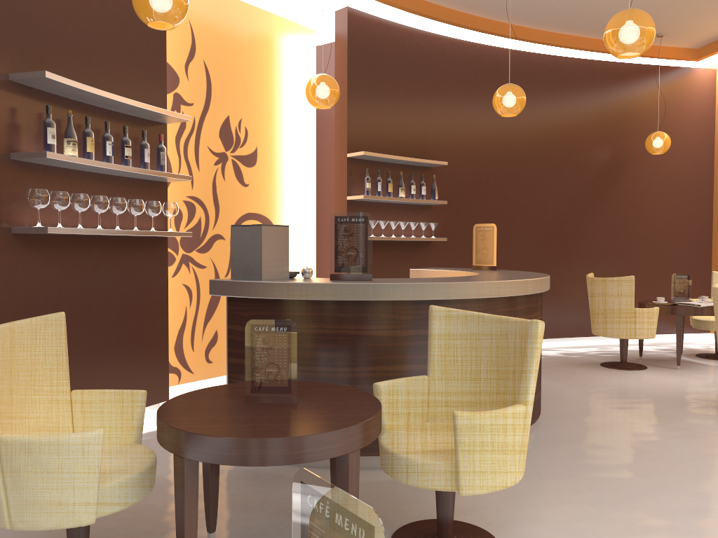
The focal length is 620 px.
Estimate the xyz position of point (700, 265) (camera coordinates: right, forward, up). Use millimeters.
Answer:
(4787, 8726, 44)

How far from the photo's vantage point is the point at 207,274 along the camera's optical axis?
6.07 metres

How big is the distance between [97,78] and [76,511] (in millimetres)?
3062

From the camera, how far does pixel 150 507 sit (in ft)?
10.2

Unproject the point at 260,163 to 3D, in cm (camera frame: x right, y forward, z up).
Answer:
(-104, 657, 112)

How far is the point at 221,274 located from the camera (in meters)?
6.20

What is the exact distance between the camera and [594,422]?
4.63 metres

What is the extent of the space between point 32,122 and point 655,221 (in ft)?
25.4

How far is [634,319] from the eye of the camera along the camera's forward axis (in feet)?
21.2

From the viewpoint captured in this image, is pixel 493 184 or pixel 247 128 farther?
pixel 493 184

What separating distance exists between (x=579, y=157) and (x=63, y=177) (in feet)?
21.4

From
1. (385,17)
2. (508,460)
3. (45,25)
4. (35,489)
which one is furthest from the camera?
(385,17)

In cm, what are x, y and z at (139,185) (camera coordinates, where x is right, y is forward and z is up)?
(-160, 455, 61)

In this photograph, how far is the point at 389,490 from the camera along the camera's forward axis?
10.9 feet

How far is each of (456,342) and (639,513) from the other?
4.06ft

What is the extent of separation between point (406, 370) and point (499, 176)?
15.7ft

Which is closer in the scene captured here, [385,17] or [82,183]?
[82,183]

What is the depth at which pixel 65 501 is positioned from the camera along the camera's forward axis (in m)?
2.08

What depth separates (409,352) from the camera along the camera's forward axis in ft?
11.9

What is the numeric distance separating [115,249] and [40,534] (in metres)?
2.06

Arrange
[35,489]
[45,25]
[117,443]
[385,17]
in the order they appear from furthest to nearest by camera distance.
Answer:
[385,17] → [45,25] → [117,443] → [35,489]

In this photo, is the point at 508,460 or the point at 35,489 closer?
the point at 35,489

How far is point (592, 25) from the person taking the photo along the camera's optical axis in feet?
24.8
